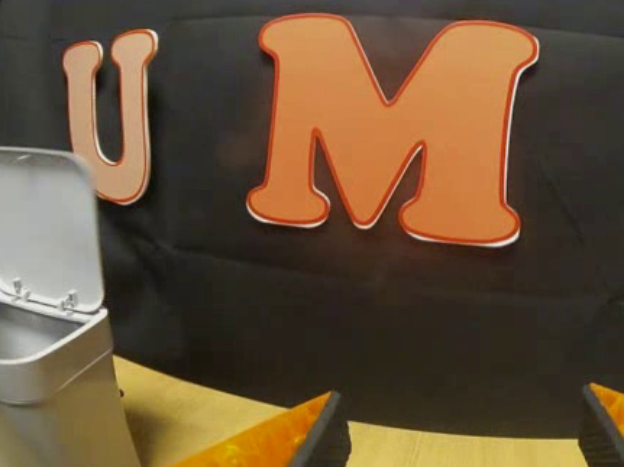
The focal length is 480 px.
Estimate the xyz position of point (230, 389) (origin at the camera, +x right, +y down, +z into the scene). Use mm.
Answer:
(-154, 304, 763)

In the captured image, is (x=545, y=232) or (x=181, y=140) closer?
(x=545, y=232)

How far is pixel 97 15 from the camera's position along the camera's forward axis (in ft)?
2.285

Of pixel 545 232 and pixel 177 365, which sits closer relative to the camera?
pixel 545 232

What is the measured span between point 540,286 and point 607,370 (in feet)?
0.606

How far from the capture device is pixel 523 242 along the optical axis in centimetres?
51.7

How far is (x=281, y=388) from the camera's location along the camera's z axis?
720 mm

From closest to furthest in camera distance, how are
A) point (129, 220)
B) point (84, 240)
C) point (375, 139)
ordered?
point (84, 240) < point (375, 139) < point (129, 220)

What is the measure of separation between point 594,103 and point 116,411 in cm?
69.8

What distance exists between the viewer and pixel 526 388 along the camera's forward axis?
0.572 meters

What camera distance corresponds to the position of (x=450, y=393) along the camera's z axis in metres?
0.615

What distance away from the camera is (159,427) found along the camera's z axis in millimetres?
648

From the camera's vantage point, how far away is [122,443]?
474 mm

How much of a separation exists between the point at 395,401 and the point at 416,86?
50.7 centimetres

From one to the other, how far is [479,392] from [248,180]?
46.9 cm

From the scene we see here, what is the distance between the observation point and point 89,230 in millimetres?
481

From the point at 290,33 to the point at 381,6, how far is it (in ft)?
0.421

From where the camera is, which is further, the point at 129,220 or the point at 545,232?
the point at 129,220

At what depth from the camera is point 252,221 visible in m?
0.650

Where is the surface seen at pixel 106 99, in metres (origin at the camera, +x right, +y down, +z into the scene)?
(-0.364, -0.238, 0.706)

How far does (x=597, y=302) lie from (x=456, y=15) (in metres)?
0.456

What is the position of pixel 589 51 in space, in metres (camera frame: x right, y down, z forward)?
(0.319, -0.247, 0.435)

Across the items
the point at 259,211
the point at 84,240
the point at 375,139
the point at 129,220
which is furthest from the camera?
the point at 129,220
